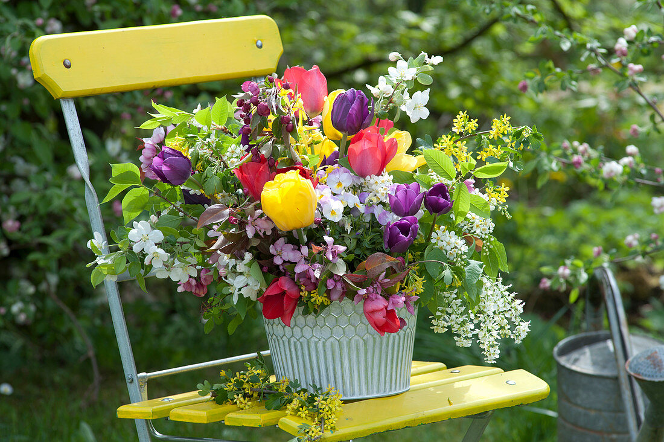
**Does the camera see the yellow wooden slat located at (216, 409) from a shorter distance than the watering can handle located at (621, 348)? (Y/N)**
Y

**Give the depth of the point at (389, 273) relative to the camera. Measure in meters.**
I'd estimate 1.20 metres.

**What's the depth of the flower bouquet located at (324, 215) in this frame? Measure in meters.**
It's about 1.17 metres away.

**checking depth order, the point at (92, 73) or the point at (306, 211) nearer the camera?**
It's the point at (306, 211).

**From the camera, how far is the point at (295, 333)? Measure in meters.**
It's about 1.27 metres away.

**Calculate the distance from the watering can handle located at (621, 348) to the point at (306, 211). Measure in meters.**
Straight line: 0.87 metres.

**What's the as-the-crow-flies distance from the point at (92, 73) to the flower bouquet located at (324, 215)? Measure in meters.**
roughly 0.50 metres

